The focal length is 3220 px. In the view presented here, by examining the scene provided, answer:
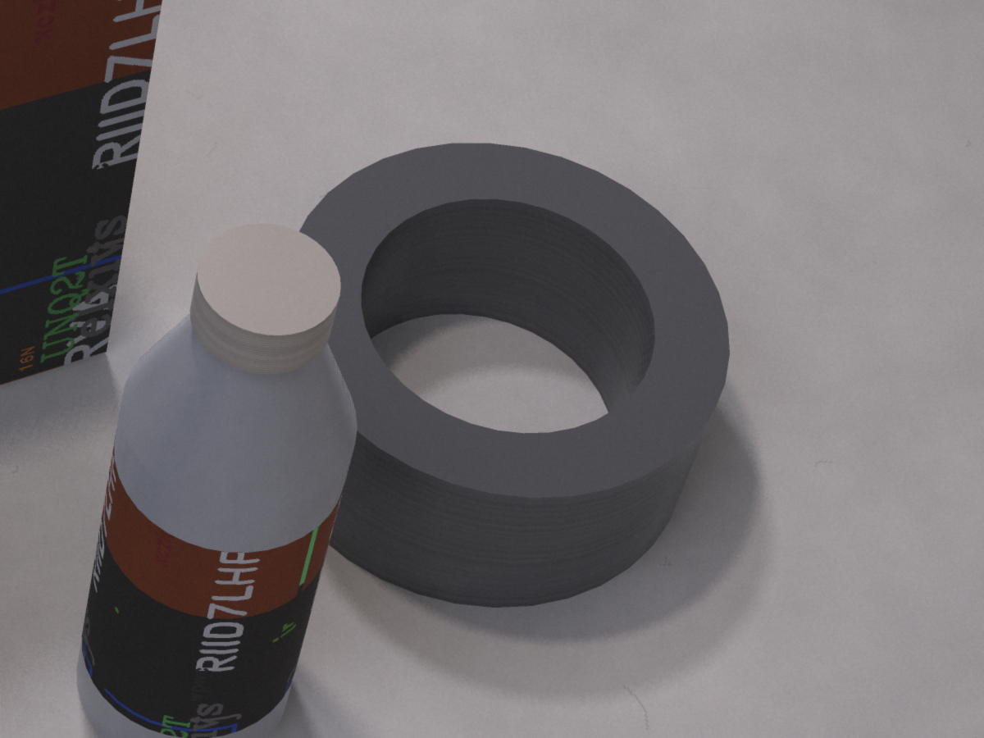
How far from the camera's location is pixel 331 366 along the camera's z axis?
689 mm

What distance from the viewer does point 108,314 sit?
0.829m

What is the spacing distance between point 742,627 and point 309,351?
0.663ft

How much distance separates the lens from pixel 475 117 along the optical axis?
3.020 ft

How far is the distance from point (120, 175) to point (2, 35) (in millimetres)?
71

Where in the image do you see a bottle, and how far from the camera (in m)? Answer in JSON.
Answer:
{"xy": [220, 499], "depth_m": 0.685}

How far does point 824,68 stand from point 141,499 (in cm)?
33.7

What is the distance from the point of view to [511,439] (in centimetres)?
78.9

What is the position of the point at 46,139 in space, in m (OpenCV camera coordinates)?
(-0.105, -0.054, 0.759)

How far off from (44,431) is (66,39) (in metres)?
0.129

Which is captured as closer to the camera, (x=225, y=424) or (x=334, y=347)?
(x=225, y=424)

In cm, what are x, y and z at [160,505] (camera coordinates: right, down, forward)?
(-7.2, 2.9, 69.4)

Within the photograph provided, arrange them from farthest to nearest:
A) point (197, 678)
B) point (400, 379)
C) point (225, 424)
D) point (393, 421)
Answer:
point (400, 379) > point (393, 421) > point (197, 678) > point (225, 424)

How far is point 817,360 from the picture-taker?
0.889 m

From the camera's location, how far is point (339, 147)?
903 mm

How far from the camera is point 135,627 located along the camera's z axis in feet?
2.397

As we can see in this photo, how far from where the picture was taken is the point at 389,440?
782 millimetres

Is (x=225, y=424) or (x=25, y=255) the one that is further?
(x=25, y=255)
